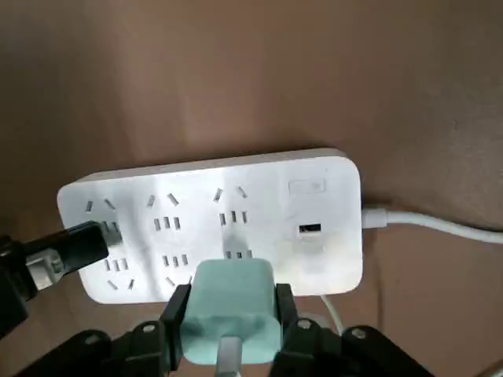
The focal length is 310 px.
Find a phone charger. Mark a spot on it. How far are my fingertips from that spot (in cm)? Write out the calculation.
Where the fingertips would meet: at (235, 296), depth ≈ 15.6 cm
Phone charger: at (231, 313), depth ≈ 12.1 cm
Forward = object depth - fingertip depth = 12.1 - 15.6 = -3.5 cm
Right of the fingertips ≈ 0.0 cm
Down from the fingertips ≈ -0.5 cm
Distance = sqrt(forward^2 + right^2 + down^2) = sqrt((-3.5)^2 + 0.0^2 + (-0.5)^2) = 3.5 cm
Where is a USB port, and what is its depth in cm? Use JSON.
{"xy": [310, 228], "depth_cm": 17.7}
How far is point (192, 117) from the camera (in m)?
0.193
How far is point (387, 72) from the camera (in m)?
0.177
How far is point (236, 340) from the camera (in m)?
0.120
